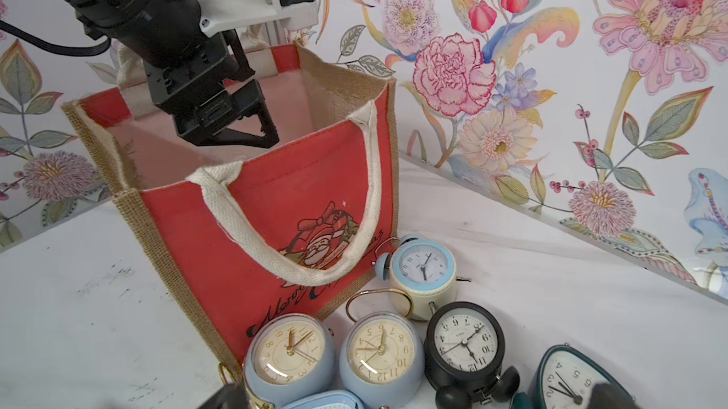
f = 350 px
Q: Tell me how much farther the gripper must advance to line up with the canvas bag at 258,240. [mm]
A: About 171 millimetres, forward only.
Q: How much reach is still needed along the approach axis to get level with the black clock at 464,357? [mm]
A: 193 millimetres.
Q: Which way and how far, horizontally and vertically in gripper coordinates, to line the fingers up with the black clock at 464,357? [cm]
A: Shift 4.7 centimetres to the right and 19.9 centimetres down.
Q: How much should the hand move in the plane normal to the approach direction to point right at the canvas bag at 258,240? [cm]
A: To line the gripper up with the canvas bag at 258,240 in its own frame, it should move 12.5 centimetres to the left and 5.6 centimetres down.
